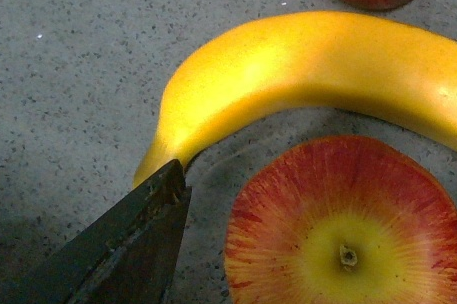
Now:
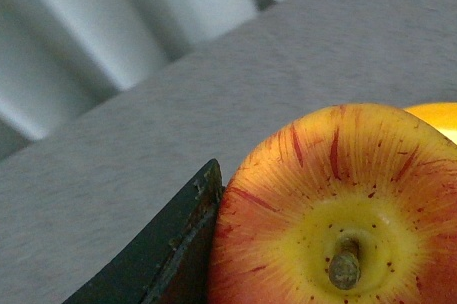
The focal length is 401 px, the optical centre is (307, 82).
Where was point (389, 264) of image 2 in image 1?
moved
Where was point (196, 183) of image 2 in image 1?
on the gripper
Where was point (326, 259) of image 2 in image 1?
moved
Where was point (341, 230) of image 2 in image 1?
moved
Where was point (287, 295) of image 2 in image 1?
moved
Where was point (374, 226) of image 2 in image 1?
moved
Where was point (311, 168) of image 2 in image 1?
moved
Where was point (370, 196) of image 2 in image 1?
moved
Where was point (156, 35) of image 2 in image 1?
out of view
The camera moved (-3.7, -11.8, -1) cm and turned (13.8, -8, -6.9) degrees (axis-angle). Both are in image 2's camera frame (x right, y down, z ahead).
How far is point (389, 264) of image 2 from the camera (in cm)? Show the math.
Same point in image 1: it moved, so can't triangulate
Depth ≈ 7.5 cm
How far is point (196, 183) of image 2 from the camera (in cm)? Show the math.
Same point in image 1: it moves with the camera, so can't triangulate
Depth ≈ 8.3 cm
